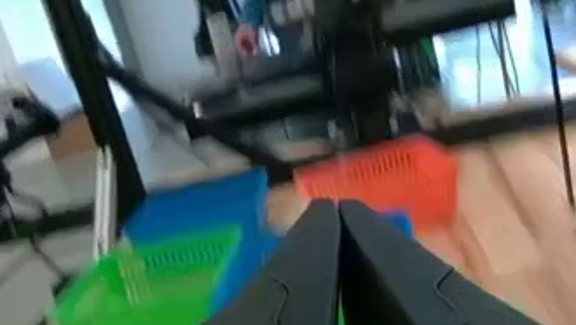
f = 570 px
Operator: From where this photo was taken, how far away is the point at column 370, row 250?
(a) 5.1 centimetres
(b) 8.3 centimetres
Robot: (b) 8.3 centimetres
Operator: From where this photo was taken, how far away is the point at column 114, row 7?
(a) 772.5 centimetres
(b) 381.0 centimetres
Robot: (b) 381.0 centimetres
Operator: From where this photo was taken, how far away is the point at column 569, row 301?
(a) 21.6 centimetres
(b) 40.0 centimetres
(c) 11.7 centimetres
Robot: (b) 40.0 centimetres
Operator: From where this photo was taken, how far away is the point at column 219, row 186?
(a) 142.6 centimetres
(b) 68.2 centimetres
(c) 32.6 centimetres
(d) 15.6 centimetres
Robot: (b) 68.2 centimetres
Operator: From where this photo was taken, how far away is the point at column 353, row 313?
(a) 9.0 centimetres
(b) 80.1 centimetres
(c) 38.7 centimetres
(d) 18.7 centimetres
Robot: (a) 9.0 centimetres
